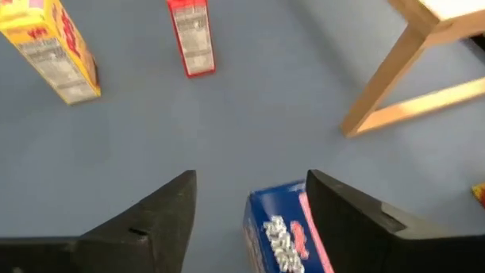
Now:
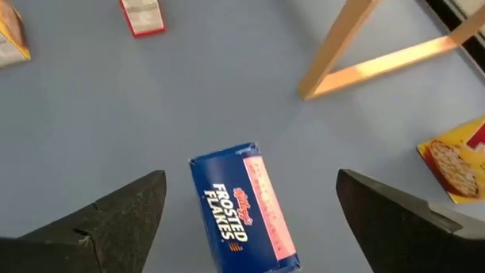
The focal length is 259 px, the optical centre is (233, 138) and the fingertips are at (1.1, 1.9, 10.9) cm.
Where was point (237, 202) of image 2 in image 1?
[294, 236]
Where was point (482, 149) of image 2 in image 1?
out of view
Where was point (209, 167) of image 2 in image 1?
[268, 201]
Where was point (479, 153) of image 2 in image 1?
out of view
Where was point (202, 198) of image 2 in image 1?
[260, 230]
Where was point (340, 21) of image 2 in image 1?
[388, 65]
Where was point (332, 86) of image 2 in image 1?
[376, 123]
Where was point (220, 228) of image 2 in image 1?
[277, 261]
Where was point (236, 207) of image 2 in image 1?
[293, 241]
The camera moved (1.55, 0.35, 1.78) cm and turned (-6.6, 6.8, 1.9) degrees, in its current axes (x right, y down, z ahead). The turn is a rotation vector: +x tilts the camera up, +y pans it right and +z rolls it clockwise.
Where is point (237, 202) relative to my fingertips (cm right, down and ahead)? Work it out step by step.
In image 1: (294, 236)
Lens distortion: small
With the camera's turn undone = (294, 236) rotated by (6.6, -6.8, -1.9) degrees = (263, 200)
Shift in x = 263 - 237 = 26 px
Pixels from centre = 263 - 233 = 30 px
Depth = (focal length * move right - pixels from centre * move ahead) / shift = (259 * 1.55 - 30 * 1.78) / 26 = (401.45 - 53.4) / 26 = 348.05 / 26 = 13.4 cm
Right of the camera = (x - centre x) * depth / focal length = (237 - 233) * 13.4 / 259 = 0.2 cm
Down from the camera = (y - centre y) * depth / focal length = (202 - 138) * 13.4 / 259 = 3.3 cm
From the fingertips = (right, down, depth) - fingertips = (0.2, 3.3, 13.4) - (1.1, 1.9, 10.9) = (-0.9, 1.4, 2.5) cm
If I closed now, would that point be between the fingertips? no
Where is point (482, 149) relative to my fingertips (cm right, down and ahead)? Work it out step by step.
In image 1: out of view, so can't triangulate
Depth: about 23.8 cm
Right of the camera: about 23.2 cm
Down from the camera: about 1.0 cm
From the fingertips = (right, down, depth) - fingertips = (23.2, 1.0, 23.8) - (1.1, 1.9, 10.9) = (22.1, -0.9, 12.9) cm
If I closed now, would that point be between the fingertips? no
